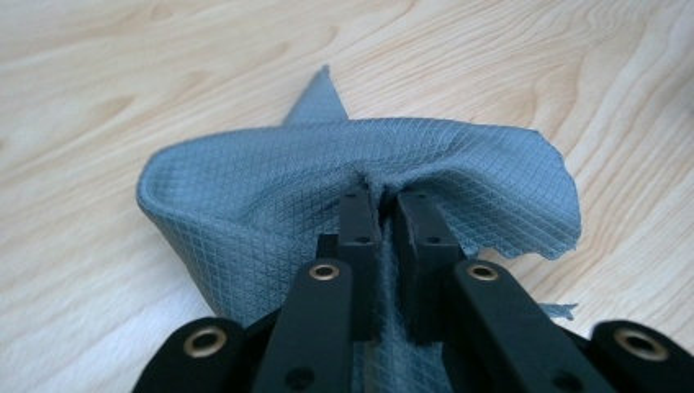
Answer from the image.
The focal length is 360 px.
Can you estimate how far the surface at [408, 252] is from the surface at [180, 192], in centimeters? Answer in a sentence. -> The 3D distance between the surface at [180, 192] and the surface at [408, 252] comes to 6.9 centimeters.
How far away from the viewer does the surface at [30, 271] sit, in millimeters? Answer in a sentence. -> Along the camera's viewing axis, the surface at [30, 271] is 118 millimeters out.
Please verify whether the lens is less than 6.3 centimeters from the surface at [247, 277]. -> no
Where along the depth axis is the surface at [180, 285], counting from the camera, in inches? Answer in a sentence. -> In camera coordinates, the surface at [180, 285] has a depth of 4.8 inches.
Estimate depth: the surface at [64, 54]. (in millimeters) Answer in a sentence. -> The camera is separated from the surface at [64, 54] by 174 millimeters.
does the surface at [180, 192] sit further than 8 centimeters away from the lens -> yes
